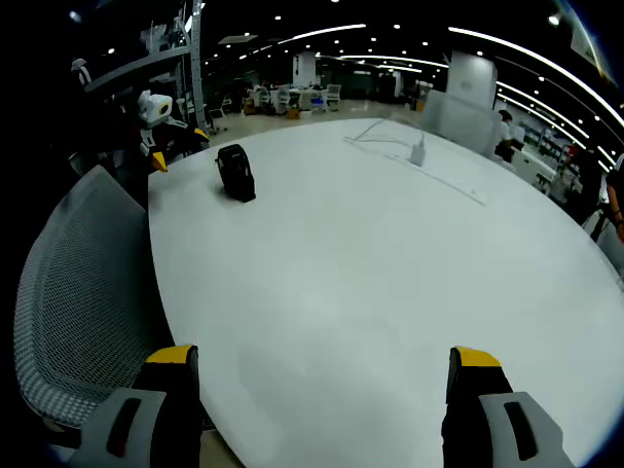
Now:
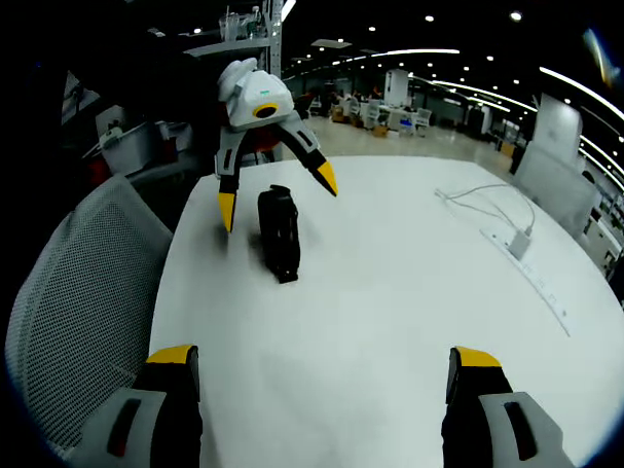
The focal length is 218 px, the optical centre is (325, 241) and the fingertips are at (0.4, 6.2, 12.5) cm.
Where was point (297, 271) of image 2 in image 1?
[254, 192]
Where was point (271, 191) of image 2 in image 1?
[227, 150]
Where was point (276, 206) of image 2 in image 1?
[232, 161]
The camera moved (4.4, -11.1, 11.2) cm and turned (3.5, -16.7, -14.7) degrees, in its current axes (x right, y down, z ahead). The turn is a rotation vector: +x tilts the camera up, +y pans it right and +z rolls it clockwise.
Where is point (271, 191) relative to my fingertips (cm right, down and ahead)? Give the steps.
In image 1: (227, 150)
Lens distortion: too large to triangulate
Depth by eye ≈ 26.9 cm
Right of the camera ≈ -6.9 cm
Down from the camera ≈ -6.4 cm
Offset = (right, down, depth) - fingertips = (-6.9, -6.4, 26.9) - (0.4, 6.2, 12.5) = (-7.3, -12.6, 14.4) cm
Between the fingers? no
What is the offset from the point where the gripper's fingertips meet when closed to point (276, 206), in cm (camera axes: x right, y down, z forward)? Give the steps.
In image 1: (232, 161)
Lens distortion: too large to triangulate
Depth by eye ≈ 25.1 cm
Right of the camera ≈ -5.8 cm
Down from the camera ≈ -4.2 cm
Offset = (right, down, depth) - fingertips = (-5.8, -4.2, 25.1) - (0.4, 6.2, 12.5) = (-6.2, -10.4, 12.6) cm
Between the fingers? no
